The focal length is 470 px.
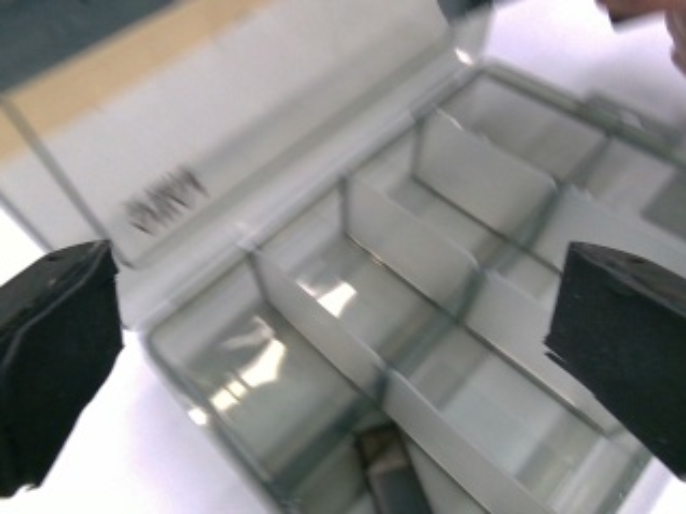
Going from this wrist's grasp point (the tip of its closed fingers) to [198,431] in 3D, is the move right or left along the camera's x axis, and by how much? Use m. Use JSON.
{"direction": "left", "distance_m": 0.055}

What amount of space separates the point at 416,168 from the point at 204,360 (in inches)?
5.25

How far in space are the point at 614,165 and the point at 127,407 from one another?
0.815 ft

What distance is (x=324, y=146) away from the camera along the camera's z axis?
190 millimetres

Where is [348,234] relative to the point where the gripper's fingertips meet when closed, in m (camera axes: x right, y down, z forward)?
(0.002, -0.012, 0.106)

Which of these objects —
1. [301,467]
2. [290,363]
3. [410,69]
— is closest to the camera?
[301,467]

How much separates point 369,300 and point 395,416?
52 millimetres

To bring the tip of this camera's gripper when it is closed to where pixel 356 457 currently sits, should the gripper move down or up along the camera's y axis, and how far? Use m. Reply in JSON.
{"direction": "down", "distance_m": 0.069}

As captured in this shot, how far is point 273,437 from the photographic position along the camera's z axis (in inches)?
6.64

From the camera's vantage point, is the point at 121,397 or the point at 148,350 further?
the point at 121,397

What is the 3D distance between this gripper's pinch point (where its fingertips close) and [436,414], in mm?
54

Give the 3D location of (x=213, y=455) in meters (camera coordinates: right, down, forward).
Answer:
(-0.048, 0.073, 0.167)

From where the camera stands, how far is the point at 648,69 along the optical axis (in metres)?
0.284

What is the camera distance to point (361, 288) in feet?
0.669

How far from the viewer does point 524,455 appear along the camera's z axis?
0.548 ft

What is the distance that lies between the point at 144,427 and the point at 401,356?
0.103 m

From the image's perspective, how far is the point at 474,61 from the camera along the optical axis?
0.747 ft

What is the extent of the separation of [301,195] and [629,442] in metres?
0.145

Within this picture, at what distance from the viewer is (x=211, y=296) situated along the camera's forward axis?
200 millimetres

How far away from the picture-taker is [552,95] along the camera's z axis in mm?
214

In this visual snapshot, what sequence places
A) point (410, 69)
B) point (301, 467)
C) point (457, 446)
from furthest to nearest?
point (410, 69)
point (301, 467)
point (457, 446)

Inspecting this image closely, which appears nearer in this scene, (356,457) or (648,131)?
(356,457)

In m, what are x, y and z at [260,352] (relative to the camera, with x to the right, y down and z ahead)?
(-0.034, 0.039, 0.187)

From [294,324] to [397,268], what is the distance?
2.00 inches

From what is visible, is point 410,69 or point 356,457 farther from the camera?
point 410,69

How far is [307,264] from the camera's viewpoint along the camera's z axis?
0.210 metres

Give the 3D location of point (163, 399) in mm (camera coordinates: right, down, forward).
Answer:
(-71, 56, 178)
